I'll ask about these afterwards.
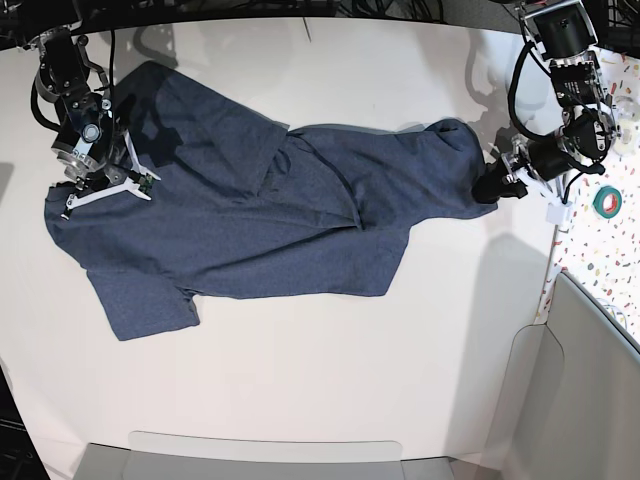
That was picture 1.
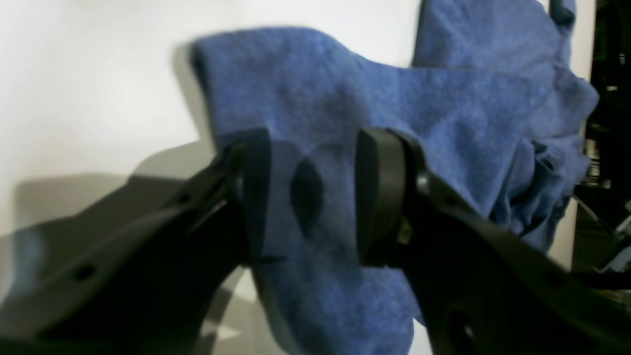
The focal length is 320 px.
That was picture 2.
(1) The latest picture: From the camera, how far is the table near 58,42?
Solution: 0.087 meters.
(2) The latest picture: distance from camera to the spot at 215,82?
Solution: 0.116 meters.
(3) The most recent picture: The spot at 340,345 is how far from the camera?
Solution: 0.148 meters.
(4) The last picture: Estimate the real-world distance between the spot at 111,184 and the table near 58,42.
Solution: 0.041 meters.
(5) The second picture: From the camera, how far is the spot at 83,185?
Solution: 0.094 meters.
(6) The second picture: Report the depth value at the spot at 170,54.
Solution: 0.106 meters.
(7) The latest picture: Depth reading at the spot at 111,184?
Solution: 0.098 meters.
